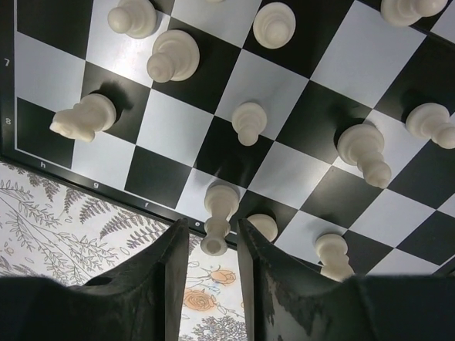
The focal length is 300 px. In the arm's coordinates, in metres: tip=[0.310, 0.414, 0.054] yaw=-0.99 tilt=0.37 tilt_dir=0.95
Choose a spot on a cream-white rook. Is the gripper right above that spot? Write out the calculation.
Cream-white rook: pixel (222, 198)
Where the gripper would land: (210, 227)
Offset right in the picture: about 0.004 m
Offset up in the picture: about 0.007 m
Picture right, in the arm's axes = (cos(yaw), sin(yaw)) = (cos(-0.99), sin(-0.99)) = (0.549, -0.836)
Picture up, in the arm's axes = (-sin(yaw), cos(yaw)) = (0.836, 0.549)
Move = offset right * picture right + offset up * picture up = 0.004 * (0.549, -0.836) + 0.007 * (0.836, 0.549) = (0.008, 0.000) m
New position = tip + move = (0.310, 0.414) + (0.008, 0.000) = (0.318, 0.414) m
Distance to move = sqrt(0.008^2 + 0.000^2) = 0.008 m
Lined up (within 0.02 m)? 0.008 < 0.02, so yes
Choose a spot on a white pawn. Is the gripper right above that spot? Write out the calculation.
White pawn: pixel (361, 144)
Where the gripper would land: (210, 227)
Offset right in the picture: about 0.065 m
Offset up in the picture: about 0.042 m
Picture right, in the arm's axes = (cos(yaw), sin(yaw)) = (cos(-0.99), sin(-0.99)) = (0.549, -0.836)
Picture up, in the arm's axes = (-sin(yaw), cos(yaw)) = (0.836, 0.549)
Move = offset right * picture right + offset up * picture up = 0.065 * (0.549, -0.836) + 0.042 * (0.836, 0.549) = (0.071, -0.031) m
New position = tip + move = (0.310, 0.414) + (0.071, -0.031) = (0.381, 0.383) m
Distance to move = sqrt(0.071^2 + (-0.031)^2) = 0.077 m
Lined up (within 0.02 m)? 0.077 >= 0.02, so no
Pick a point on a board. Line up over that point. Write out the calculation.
Board: pixel (348, 69)
Where the gripper would land: (210, 227)
Offset right in the picture: about 0.056 m
Offset up in the picture: about 0.071 m
Picture right, in the arm's axes = (cos(yaw), sin(yaw)) = (cos(-0.99), sin(-0.99)) = (0.549, -0.836)
Picture up, in the arm's axes = (-sin(yaw), cos(yaw)) = (0.836, 0.549)
Move = offset right * picture right + offset up * picture up = 0.056 * (0.549, -0.836) + 0.071 * (0.836, 0.549) = (0.090, -0.008) m
New position = tip + move = (0.310, 0.414) + (0.090, -0.008) = (0.400, 0.406) m
Distance to move = sqrt(0.090^2 + (-0.008)^2) = 0.090 m
Lined up already (within 0.02 m)? 0.090 >= 0.02, so no
